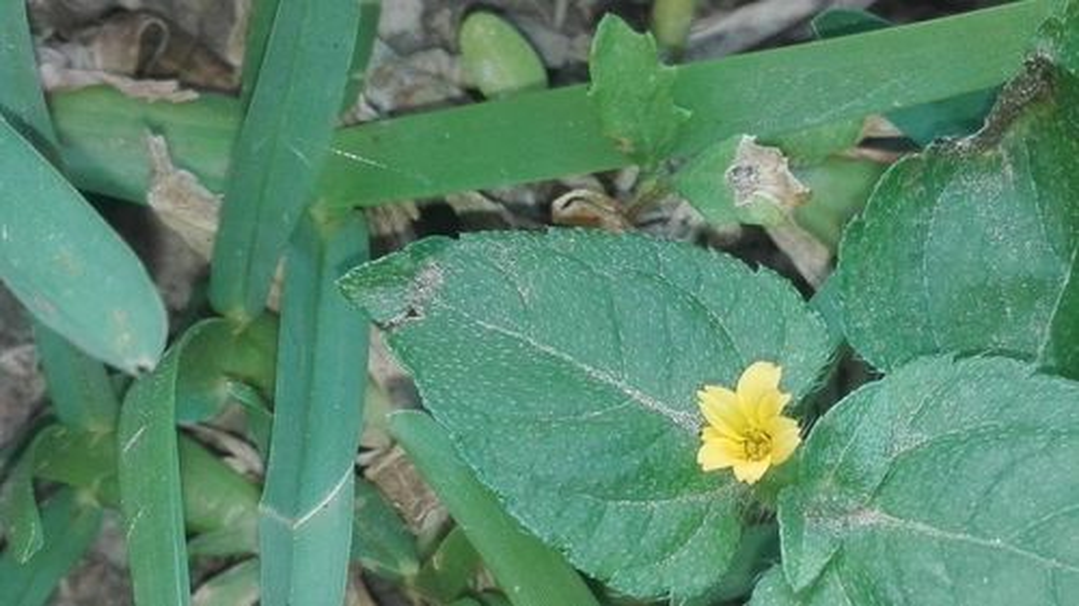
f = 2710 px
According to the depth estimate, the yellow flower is 211mm from the camera.
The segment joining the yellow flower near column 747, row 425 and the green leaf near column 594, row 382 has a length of 13mm.
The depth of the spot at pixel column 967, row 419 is 206mm.
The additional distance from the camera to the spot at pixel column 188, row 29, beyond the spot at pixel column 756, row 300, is 52mm.
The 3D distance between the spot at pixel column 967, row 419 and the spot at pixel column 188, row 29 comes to 98mm.
